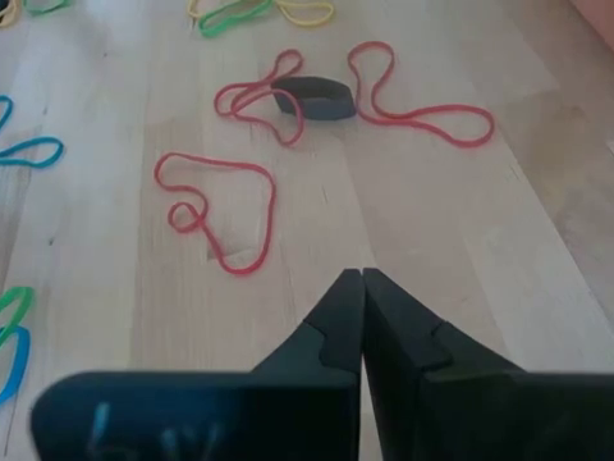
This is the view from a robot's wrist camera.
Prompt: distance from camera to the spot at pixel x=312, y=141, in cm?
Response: 27.4 centimeters

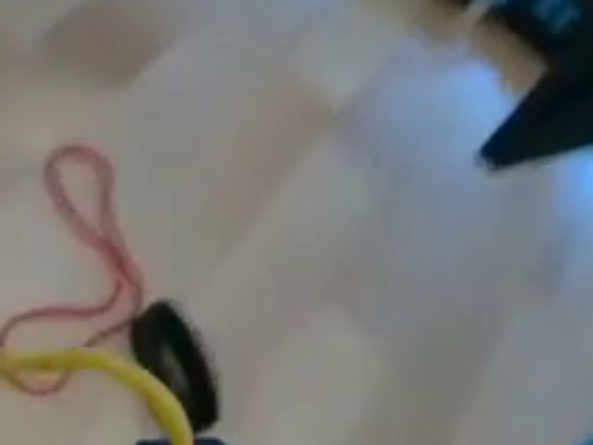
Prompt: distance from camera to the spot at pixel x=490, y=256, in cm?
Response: 55.3 centimeters

